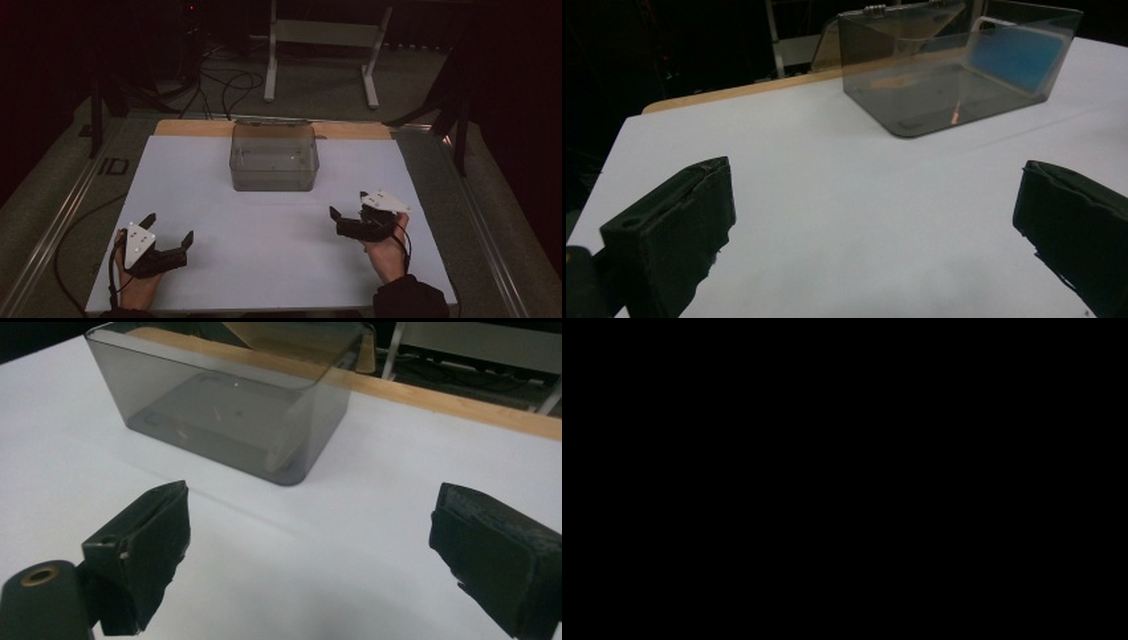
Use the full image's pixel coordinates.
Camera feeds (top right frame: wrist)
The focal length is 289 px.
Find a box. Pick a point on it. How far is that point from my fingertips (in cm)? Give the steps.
Where the fingertips would meet: at (871, 178), depth ≈ 11.4 cm
Box: at (957, 63), depth ≈ 26.5 cm
Ahead = object depth − fingertip depth = 26.5 − 11.4 = 15.1 cm
Right of the fingertips ≈ 9.3 cm
Down from the fingertips ≈ -9.7 cm
Straight-line distance = √(ahead² + right² + down²) = √(15.1² + 9.3² + (-9.7)²) = 20.2 cm
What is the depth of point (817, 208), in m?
0.223
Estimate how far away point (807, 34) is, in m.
1.704
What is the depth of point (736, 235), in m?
0.205
